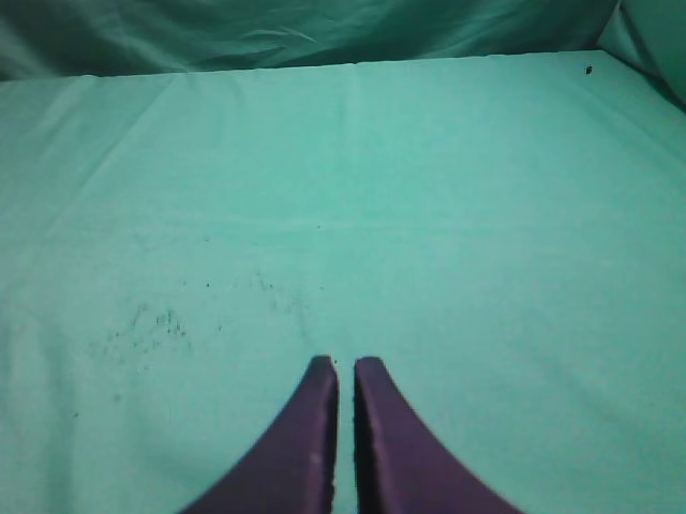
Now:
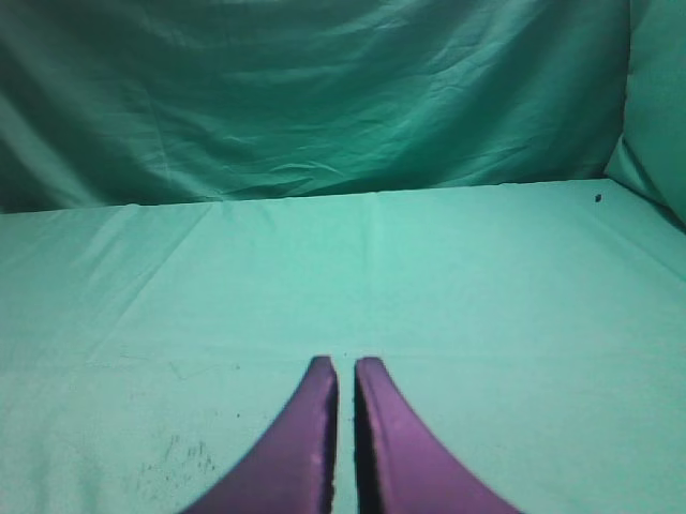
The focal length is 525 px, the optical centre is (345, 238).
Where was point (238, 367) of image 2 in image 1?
[207, 239]
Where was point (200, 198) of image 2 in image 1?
[163, 69]
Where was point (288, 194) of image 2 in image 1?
[259, 65]
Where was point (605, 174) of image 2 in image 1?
[597, 44]
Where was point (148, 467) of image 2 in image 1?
[115, 334]
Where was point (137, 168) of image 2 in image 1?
[90, 34]
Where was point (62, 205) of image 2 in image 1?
[12, 75]
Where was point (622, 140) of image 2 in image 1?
[619, 7]
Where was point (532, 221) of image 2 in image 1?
[518, 93]
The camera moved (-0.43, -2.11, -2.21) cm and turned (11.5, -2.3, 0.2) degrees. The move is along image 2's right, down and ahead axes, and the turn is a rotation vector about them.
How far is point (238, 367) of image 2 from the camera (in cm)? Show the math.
Same point in image 1: (207, 239)
Lens distortion: small
Without the rotation = (207, 239) rotated by (-11.5, 2.3, -0.2) degrees = (227, 346)
Parallax in y = 346 - 367 = -21 px
Pixels from centre = 346 - 238 = 108 px
Depth = (focal length * move down - pixels from centre * move ahead) / parallax = (525 * (-2.11) - 108 * (-2.21)) / (-21) = (-1107.75 - (-238.68)) / (-21) = -869.07 / (-21) = 41.4 cm
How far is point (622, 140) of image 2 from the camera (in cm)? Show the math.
Same point in image 1: (619, 7)
Lens distortion: small
Without the rotation = (619, 7) rotated by (-11.5, 2.3, -0.2) degrees = (627, 120)
Parallax in y = 120 - 140 = -20 px
Pixels from centre = 120 - 238 = -118 px
Depth = (focal length * move down - pixels from centre * move ahead) / parallax = (525 * (-2.11) - (-118) * (-2.21)) / (-20) = (-1107.75 - 260.78) / (-20) = -1368.53 / (-20) = 68.4 cm
